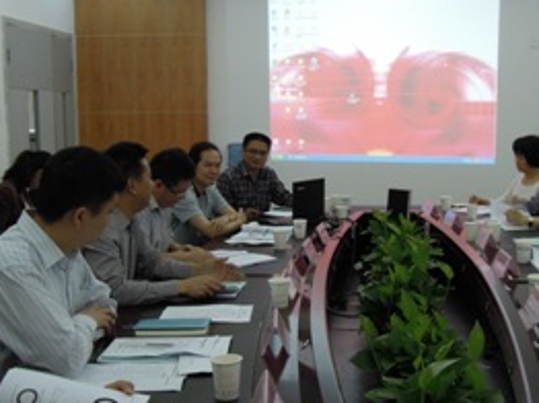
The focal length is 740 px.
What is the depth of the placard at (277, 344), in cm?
210.2
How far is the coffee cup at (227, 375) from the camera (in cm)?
170.3
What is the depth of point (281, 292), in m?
2.484
